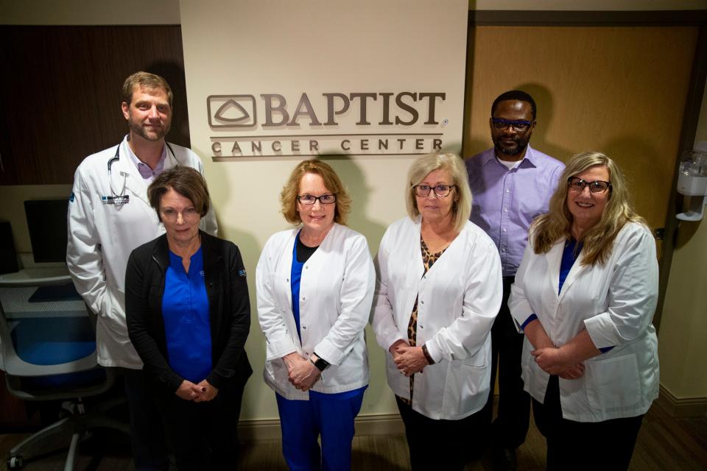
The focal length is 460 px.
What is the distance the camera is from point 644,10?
2330 mm

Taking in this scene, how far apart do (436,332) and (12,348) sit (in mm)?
1992

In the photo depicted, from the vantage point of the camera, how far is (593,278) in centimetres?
167

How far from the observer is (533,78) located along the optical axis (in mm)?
2398

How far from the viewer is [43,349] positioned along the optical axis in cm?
223

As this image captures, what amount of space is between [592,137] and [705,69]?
0.65 metres

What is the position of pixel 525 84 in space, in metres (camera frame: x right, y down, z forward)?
(0.90, -0.79, 2.40)

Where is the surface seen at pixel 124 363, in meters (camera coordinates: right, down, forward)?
(-1.05, 0.59, 2.12)

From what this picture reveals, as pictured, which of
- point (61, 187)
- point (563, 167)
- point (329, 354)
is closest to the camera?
point (329, 354)

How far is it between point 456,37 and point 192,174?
1379mm

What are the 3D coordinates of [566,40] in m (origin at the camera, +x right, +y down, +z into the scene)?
(1.09, -1.00, 2.36)

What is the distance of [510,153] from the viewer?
211 cm

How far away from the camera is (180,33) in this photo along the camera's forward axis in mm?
2299

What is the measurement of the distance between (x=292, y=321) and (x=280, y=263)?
24cm

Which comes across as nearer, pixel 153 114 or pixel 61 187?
pixel 153 114

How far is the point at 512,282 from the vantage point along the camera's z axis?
2.19 m

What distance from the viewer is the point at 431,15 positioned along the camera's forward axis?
85.0 inches

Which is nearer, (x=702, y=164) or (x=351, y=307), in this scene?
(x=351, y=307)

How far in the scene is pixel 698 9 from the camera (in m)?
2.35

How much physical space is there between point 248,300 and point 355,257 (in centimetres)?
48

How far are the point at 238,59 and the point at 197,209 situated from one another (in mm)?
826

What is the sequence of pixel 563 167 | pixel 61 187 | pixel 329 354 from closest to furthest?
pixel 329 354 → pixel 563 167 → pixel 61 187

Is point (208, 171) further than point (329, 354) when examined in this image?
Yes
